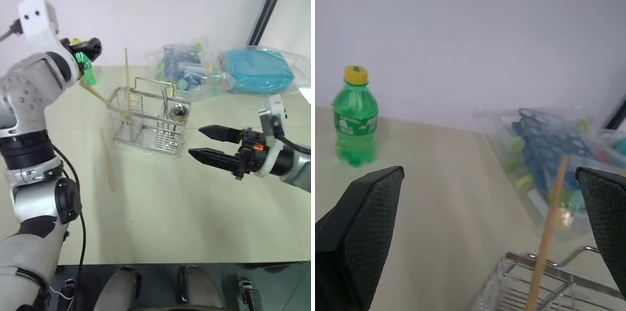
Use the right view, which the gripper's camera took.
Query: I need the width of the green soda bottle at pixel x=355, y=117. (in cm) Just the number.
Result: 6.1
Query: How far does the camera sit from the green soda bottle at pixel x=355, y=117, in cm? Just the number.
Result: 36.8
